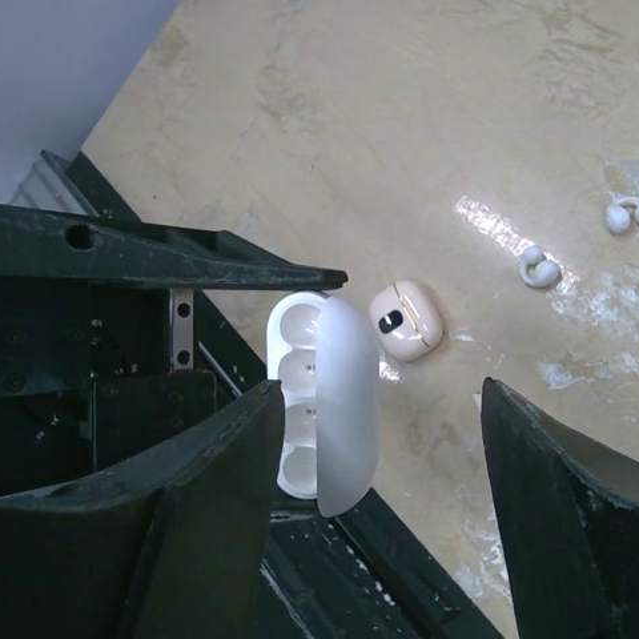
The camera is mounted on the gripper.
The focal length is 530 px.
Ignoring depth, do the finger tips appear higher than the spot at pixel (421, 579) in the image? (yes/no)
Yes.
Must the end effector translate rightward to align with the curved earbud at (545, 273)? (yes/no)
yes
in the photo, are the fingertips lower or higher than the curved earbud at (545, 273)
The fingertips are lower in the photo.
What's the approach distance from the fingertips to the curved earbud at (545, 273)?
Still 0.156 m.
